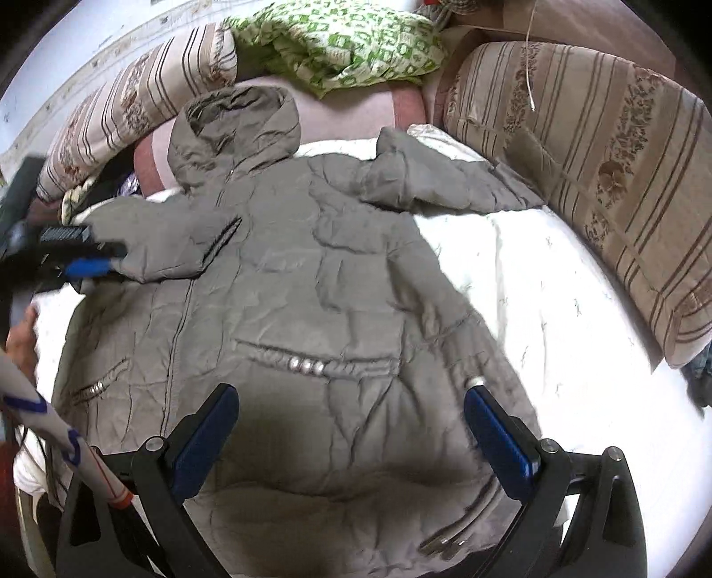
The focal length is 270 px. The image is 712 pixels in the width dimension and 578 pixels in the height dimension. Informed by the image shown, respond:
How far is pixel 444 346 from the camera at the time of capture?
173 mm

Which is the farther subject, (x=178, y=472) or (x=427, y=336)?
(x=427, y=336)

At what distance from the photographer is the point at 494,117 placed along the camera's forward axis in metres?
0.421

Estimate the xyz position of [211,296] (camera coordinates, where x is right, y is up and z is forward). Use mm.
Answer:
(-143, 10, 253)

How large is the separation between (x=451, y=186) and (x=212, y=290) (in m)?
0.322

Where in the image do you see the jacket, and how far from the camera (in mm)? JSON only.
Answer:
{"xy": [312, 311], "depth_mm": 225}

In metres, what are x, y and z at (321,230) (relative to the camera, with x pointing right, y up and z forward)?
(-0.036, 0.087, 0.309)

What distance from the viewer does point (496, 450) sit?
0.074 m

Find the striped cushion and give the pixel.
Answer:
[601, 178]

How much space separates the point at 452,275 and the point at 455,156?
0.374 m

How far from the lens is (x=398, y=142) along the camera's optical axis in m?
0.338

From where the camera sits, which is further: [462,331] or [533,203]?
[533,203]

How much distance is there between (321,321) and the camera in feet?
0.714

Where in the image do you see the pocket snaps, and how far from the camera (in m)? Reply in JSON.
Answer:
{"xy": [307, 366], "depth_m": 0.195}

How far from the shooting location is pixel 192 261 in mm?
276

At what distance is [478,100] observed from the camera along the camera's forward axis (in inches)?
17.43

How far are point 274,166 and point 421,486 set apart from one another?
0.514 metres

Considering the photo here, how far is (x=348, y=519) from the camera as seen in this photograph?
5.27 inches

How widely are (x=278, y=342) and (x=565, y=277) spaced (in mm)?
336

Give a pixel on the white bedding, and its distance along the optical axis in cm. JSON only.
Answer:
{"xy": [556, 311], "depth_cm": 23.5}

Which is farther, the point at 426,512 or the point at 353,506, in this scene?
the point at 353,506
